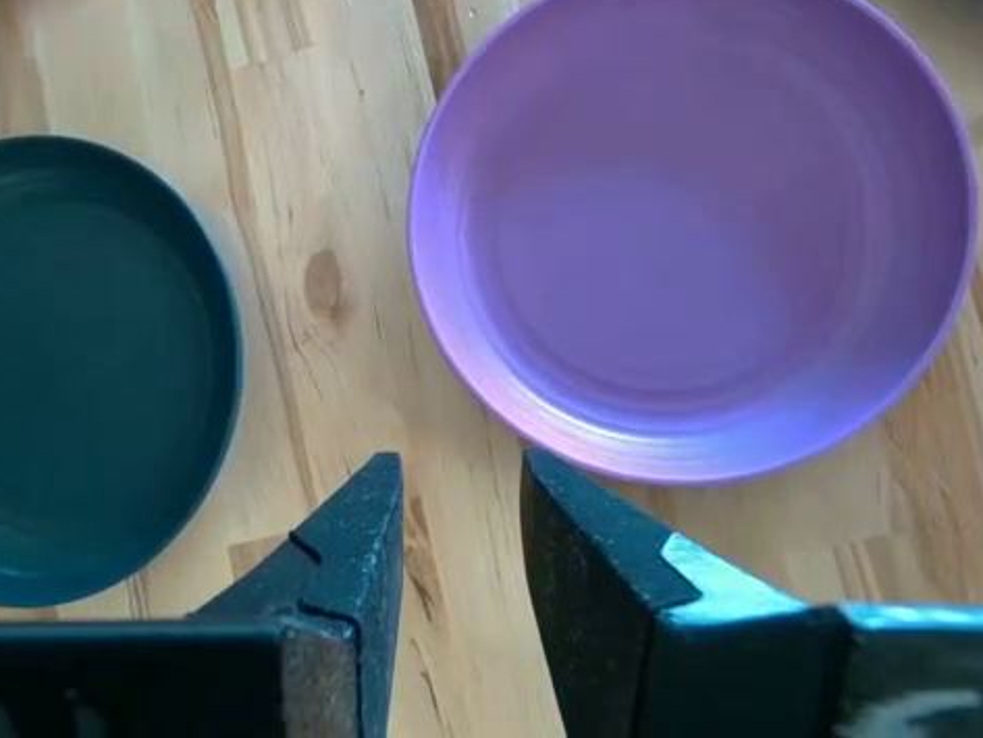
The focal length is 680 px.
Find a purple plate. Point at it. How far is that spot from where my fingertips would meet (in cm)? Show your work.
Where the fingertips would meet: at (466, 480), depth ≈ 10.9 cm
Purple plate: at (693, 194), depth ≈ 26.9 cm
Forward = object depth − fingertip depth = 26.9 − 10.9 = 16.0 cm
Right of the fingertips ≈ 10.6 cm
Down from the fingertips ≈ -8.7 cm
Straight-line distance = √(forward² + right² + down²) = √(16.0² + 10.6² + (-8.7)²) = 21.1 cm
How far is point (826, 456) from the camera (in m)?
0.26
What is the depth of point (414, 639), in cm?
27.7
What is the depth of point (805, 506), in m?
0.26
